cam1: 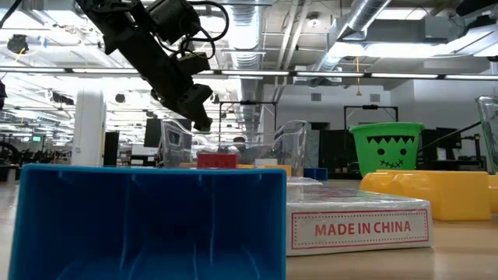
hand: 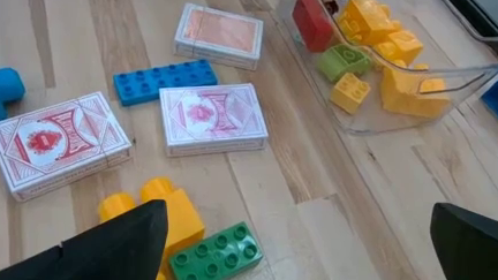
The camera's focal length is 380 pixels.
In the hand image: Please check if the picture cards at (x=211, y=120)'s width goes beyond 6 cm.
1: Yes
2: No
1
